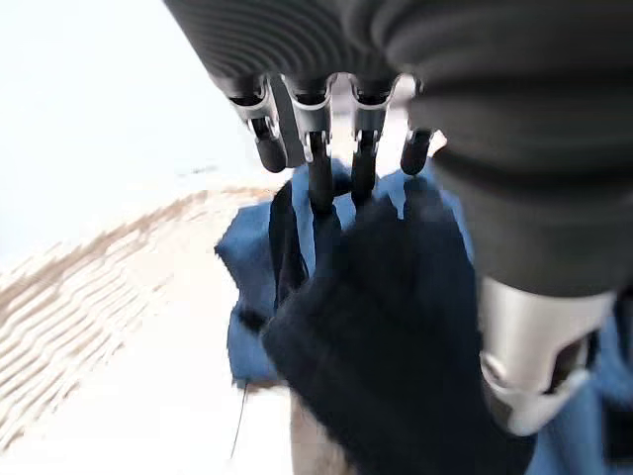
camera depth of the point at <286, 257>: 5.3 inches
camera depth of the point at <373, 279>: 4.5 inches
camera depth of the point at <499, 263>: 2.5 inches
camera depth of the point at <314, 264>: 5.1 inches
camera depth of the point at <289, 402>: 5.3 inches
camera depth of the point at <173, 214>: 7.4 inches
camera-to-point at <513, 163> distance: 2.0 inches
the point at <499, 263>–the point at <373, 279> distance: 2.2 inches
